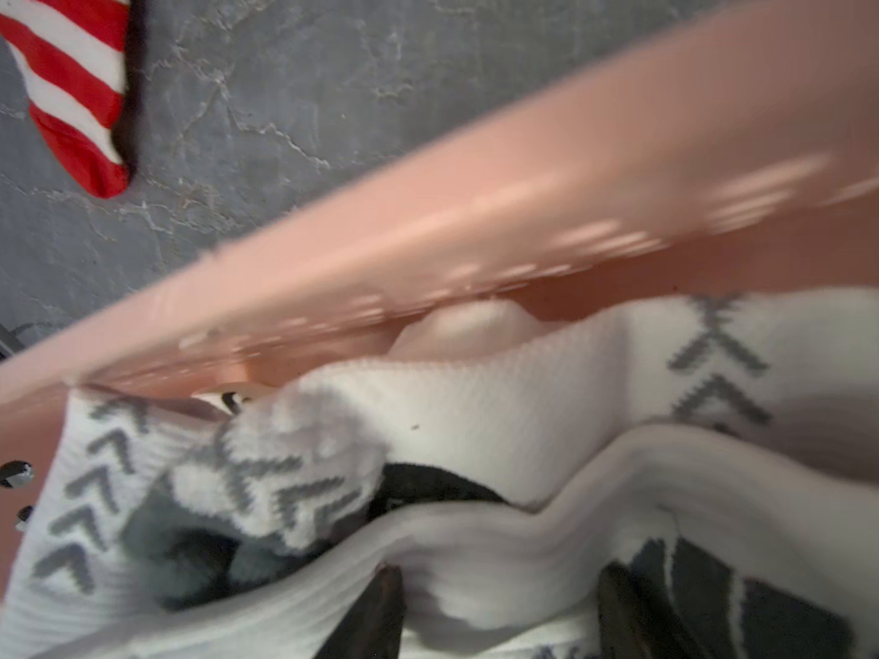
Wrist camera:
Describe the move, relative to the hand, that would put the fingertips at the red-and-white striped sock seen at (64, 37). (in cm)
Left 16.9 cm; up 12.0 cm; forward 13.2 cm
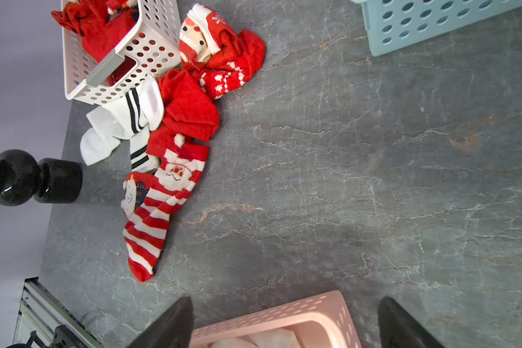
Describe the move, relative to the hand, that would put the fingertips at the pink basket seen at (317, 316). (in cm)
Right 2.4 cm; down 5.8 cm; forward 3.8 cm
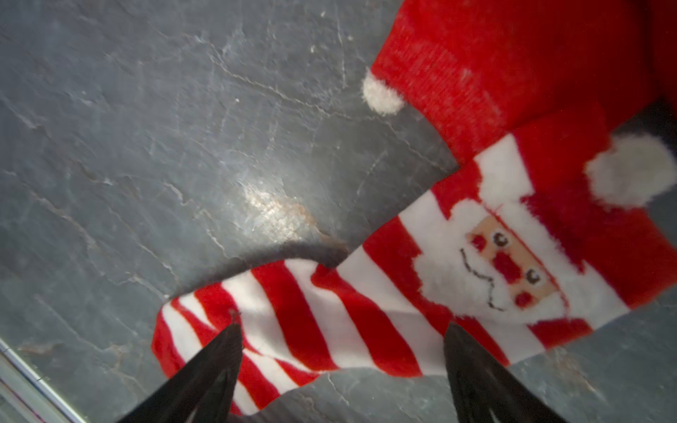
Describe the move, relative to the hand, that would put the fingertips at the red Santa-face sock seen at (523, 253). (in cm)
Right 6.6 cm; up 3.5 cm; forward 0.8 cm
